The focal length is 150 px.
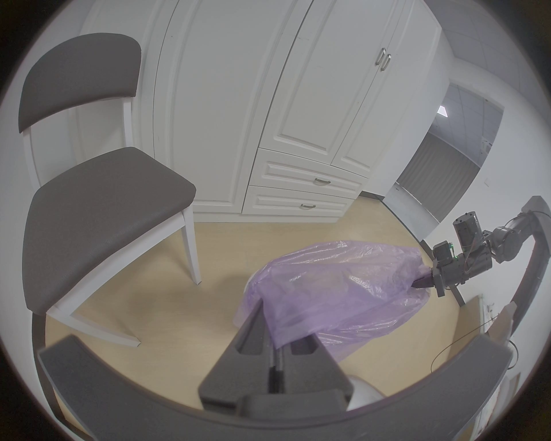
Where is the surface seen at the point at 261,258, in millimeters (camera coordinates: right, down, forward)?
(-68, 186, 728)

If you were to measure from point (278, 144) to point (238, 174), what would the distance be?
213 mm

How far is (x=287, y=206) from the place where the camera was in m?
0.861

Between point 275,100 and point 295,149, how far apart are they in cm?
22.4

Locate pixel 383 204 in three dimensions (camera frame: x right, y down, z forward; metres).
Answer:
(1.787, -0.280, 2.127)

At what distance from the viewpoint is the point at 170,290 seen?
47.0cm

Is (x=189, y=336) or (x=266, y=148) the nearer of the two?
(x=189, y=336)

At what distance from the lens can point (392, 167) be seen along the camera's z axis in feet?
5.708

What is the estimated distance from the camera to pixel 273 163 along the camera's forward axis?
63.1 centimetres

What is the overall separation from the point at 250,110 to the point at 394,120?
0.807 m

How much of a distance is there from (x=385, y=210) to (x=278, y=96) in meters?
2.261

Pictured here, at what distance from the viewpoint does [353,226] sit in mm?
1254

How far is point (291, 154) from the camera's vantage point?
62.5 centimetres

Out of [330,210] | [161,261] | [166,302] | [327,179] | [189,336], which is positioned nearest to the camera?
[189,336]

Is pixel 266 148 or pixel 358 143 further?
pixel 358 143

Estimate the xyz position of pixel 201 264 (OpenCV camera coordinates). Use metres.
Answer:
(-0.325, 0.190, 0.602)

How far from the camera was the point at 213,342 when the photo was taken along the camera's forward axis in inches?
15.66

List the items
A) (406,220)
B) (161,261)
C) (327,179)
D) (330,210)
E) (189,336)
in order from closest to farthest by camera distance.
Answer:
(189,336)
(161,261)
(327,179)
(330,210)
(406,220)

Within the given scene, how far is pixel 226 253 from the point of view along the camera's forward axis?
2.241ft

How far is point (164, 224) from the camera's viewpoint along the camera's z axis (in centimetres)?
25.3

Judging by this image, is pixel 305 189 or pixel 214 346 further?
pixel 305 189

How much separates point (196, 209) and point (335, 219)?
973 mm

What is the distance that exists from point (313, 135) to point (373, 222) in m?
1.350
